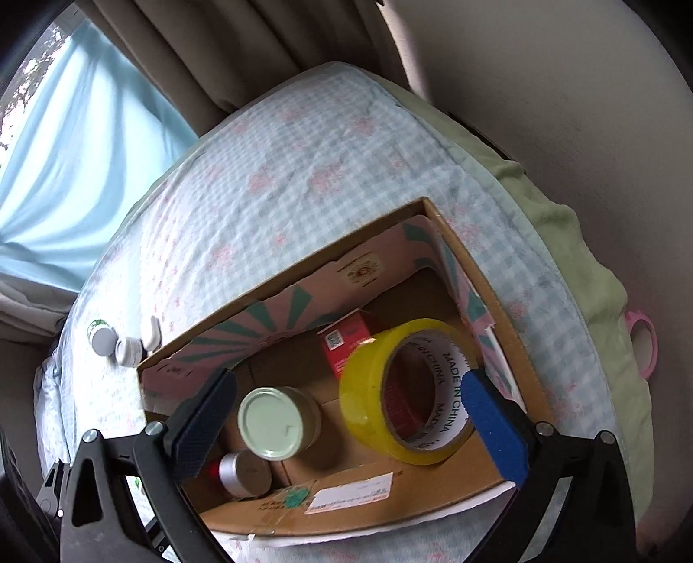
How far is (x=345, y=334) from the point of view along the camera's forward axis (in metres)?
0.20

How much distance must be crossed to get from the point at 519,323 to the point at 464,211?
0.388ft

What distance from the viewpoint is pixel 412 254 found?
0.651 feet

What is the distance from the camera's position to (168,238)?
40.8 cm

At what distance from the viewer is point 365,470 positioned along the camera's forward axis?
181mm

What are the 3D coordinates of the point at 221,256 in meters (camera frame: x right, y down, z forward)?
(-0.172, -0.055, 0.335)

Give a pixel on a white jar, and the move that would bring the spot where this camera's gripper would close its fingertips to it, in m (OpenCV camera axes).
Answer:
(128, 351), offset (-0.364, 0.055, 0.194)

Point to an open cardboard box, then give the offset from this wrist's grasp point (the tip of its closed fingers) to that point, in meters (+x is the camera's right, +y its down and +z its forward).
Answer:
[498,321], offset (0.077, -0.023, -0.009)

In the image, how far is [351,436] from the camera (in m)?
0.22

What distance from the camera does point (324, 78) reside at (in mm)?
390

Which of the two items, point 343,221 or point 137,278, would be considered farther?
point 137,278

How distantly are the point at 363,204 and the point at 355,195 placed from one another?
16 millimetres

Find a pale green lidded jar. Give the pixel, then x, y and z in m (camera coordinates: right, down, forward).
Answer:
(271, 422), at (-0.066, 0.111, 0.207)

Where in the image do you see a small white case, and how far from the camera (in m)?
(152, 334), 0.341 m

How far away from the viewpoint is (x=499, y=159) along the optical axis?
0.26 meters

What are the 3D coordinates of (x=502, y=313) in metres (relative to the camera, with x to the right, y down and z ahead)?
(0.078, 0.009, 0.117)

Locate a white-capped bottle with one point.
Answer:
[102, 336]

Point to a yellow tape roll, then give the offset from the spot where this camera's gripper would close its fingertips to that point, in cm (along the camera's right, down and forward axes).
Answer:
[403, 390], offset (4.2, 3.5, 6.1)

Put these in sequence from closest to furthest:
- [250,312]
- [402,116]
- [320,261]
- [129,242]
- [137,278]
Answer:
[320,261]
[250,312]
[402,116]
[137,278]
[129,242]

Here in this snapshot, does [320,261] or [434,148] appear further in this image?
[434,148]

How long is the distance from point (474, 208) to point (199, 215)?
0.41 m

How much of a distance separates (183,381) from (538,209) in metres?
0.43

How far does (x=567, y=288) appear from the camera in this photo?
177 millimetres
